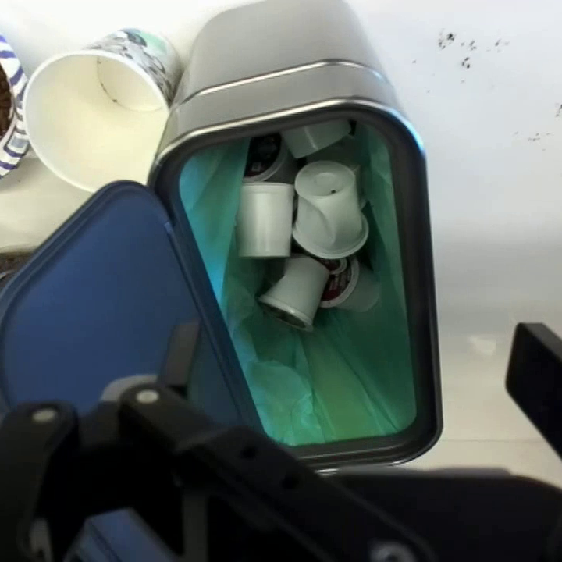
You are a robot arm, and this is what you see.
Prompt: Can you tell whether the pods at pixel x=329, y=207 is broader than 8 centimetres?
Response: no

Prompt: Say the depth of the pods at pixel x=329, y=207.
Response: 34.3 centimetres

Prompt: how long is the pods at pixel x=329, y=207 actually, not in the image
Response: 6.1 centimetres

